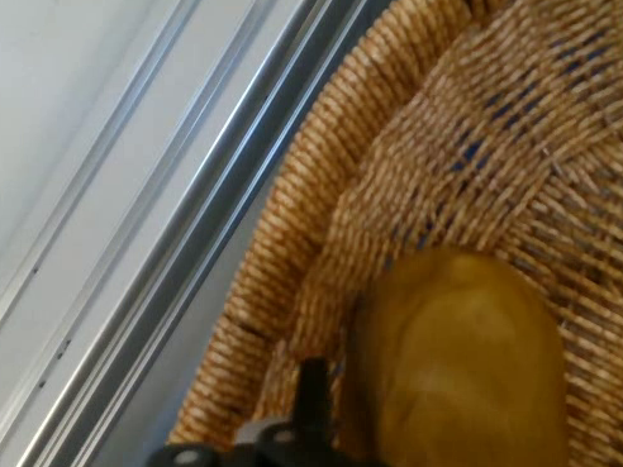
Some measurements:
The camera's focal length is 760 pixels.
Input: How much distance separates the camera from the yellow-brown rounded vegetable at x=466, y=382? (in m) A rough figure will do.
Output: 0.17m.
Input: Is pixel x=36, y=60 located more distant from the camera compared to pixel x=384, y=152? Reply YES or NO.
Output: YES.
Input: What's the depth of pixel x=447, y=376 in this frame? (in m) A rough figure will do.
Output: 0.17m.
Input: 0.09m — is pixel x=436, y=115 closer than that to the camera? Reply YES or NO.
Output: NO.
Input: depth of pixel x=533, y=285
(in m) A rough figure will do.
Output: 0.23m.
